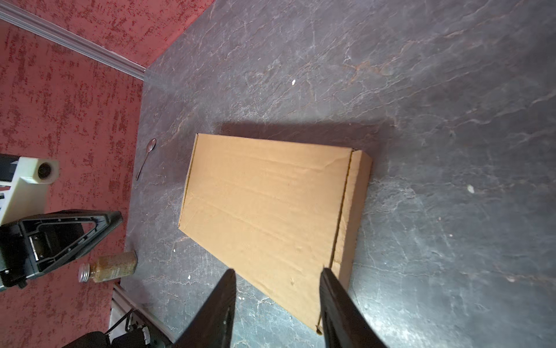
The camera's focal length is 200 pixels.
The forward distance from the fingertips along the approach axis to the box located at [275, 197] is 12.6 centimetres.
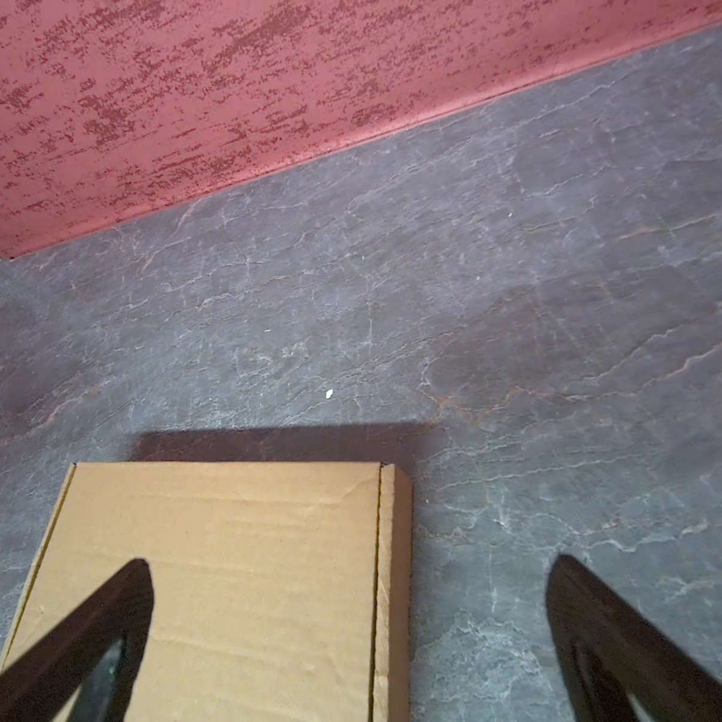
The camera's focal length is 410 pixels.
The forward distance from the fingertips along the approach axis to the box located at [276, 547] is 10.7 centimetres.
